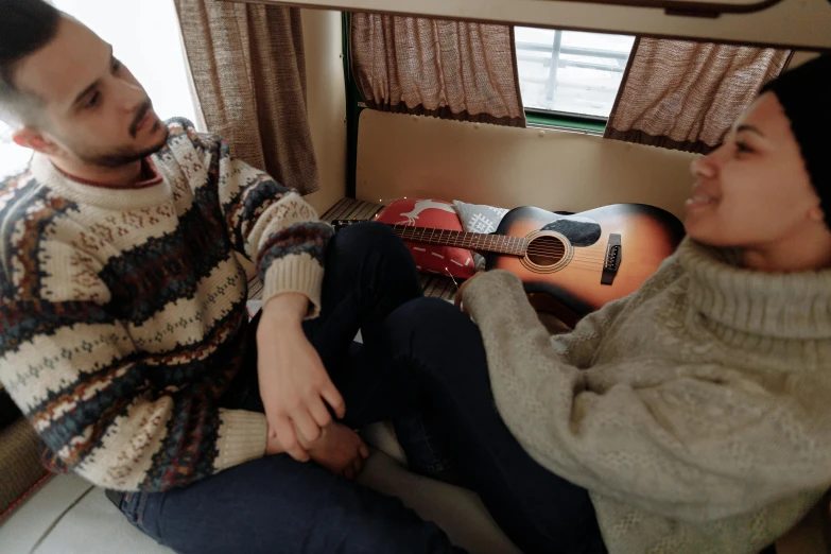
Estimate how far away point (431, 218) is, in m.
1.757
